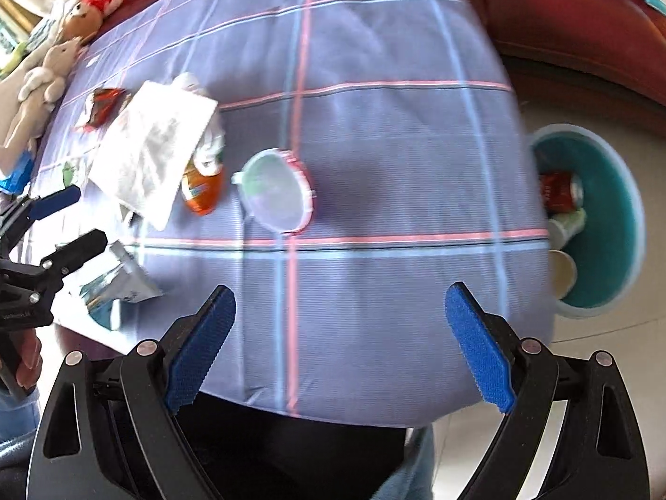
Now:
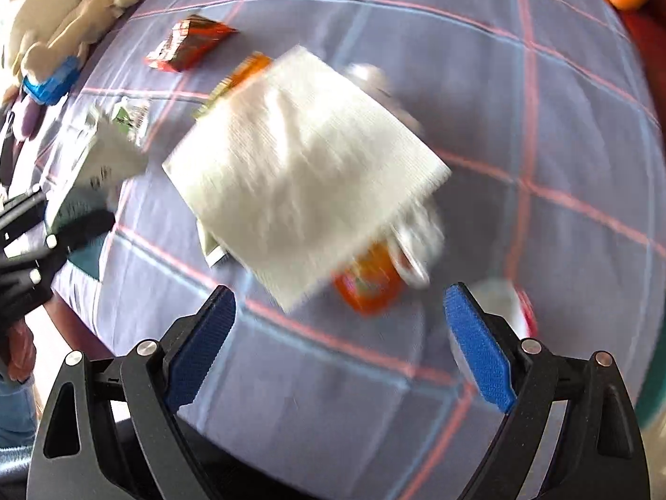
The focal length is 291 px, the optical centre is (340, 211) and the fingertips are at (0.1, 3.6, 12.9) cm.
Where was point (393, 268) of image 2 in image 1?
[198, 171]
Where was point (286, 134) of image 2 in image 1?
[139, 129]
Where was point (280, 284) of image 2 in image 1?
[155, 215]
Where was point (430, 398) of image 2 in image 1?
[263, 262]
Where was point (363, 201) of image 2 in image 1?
[178, 143]
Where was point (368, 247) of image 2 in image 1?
[186, 167]
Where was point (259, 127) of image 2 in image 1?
[128, 132]
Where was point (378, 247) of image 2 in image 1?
[189, 164]
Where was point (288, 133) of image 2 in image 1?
[141, 128]
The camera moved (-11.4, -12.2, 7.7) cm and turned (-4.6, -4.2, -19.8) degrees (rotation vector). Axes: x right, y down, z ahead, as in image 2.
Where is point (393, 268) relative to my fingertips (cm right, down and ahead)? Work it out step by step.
In image 1: (198, 171)
Lens distortion: significant, but it mostly cancels in the depth
With the camera's turn undone = (198, 171) rotated by (4.6, 4.2, 19.8) degrees = (246, 107)
Shift in y = 107 - 268 = -161 px
Pixels from centre = 107 - 211 = -104 px
Depth = (focal length · move down - pixels from centre · move ahead) / shift = (291 · (-12.2) - (-104) · 7.7) / (-161) = (-3550.2 - (-800.8)) / (-161) = -2749.4 / (-161) = 17.1 cm
Right of the camera ≈ 3.2 cm
Down from the camera ≈ 3.5 cm
From the fingertips = (right, down, depth) - fingertips = (3.2, 3.5, 17.1) - (0.1, 3.6, 12.9) = (3.1, -0.1, 4.2) cm
Would closing now pinch that exact spot? no
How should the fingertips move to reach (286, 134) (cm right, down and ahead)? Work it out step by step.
In image 1: (139, 129)
Lens distortion: too large to triangulate
Estimated depth ≈ 16.9 cm
Right of the camera ≈ -3.3 cm
Down from the camera ≈ -4.6 cm
From the fingertips = (right, down, depth) - fingertips = (-3.3, -4.6, 16.9) - (0.1, 3.6, 12.9) = (-3.4, -8.2, 4.0) cm
Would closing now pinch that exact spot? no
